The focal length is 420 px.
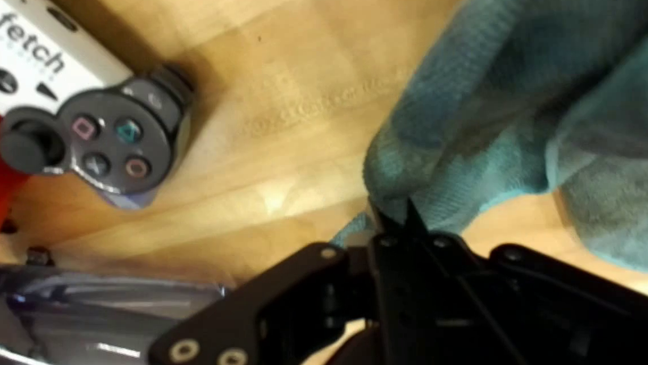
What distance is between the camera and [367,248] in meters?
0.13

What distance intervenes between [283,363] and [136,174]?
108 millimetres

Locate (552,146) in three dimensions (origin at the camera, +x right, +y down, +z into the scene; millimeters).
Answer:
(93, -15, 171)

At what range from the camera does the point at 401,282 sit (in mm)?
100

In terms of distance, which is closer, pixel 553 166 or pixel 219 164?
pixel 553 166

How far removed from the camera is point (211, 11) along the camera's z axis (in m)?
0.17

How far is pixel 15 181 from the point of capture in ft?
0.57

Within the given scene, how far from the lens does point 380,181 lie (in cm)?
16.7

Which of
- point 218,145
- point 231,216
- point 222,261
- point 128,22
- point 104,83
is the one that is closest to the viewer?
point 104,83

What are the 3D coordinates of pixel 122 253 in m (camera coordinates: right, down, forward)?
(-0.135, 0.048, 0.277)

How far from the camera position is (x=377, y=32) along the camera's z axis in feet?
0.57

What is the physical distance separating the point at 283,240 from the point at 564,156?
15.2 cm

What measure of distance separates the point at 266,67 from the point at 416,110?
7.2cm

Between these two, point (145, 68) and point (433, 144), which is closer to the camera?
point (433, 144)

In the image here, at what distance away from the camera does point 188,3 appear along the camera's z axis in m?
0.17

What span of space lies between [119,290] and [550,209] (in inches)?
9.47

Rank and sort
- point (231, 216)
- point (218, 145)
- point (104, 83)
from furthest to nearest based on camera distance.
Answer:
point (231, 216) > point (218, 145) > point (104, 83)

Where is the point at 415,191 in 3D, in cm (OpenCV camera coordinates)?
(3.7, 0.4, 16.9)

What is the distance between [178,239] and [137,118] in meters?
0.12

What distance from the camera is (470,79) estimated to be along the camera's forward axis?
0.14 metres

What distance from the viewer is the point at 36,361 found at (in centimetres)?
23.0

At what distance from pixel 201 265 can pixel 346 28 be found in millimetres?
180
